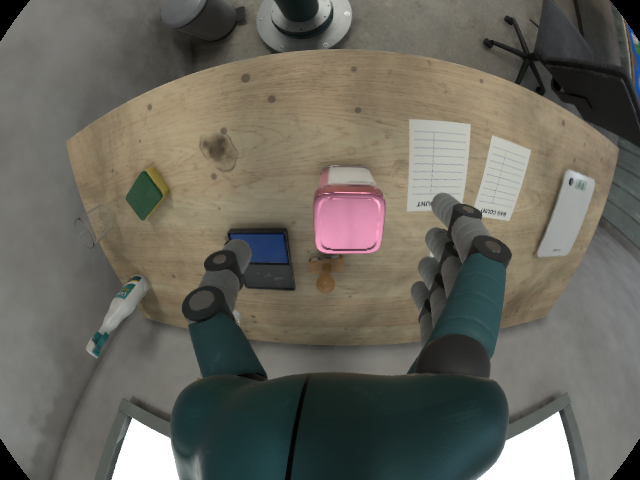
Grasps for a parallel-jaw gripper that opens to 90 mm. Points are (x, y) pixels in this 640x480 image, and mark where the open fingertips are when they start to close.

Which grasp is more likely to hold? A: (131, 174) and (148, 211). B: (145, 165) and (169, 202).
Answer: B

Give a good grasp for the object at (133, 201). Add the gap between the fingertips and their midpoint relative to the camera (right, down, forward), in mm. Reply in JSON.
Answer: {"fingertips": [[143, 168], [170, 200]], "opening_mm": 87, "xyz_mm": [-306, -104, 339]}

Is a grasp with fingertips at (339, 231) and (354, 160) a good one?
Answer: No

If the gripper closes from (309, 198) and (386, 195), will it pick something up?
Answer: Yes

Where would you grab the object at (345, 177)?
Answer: [[309, 205], [384, 191]]

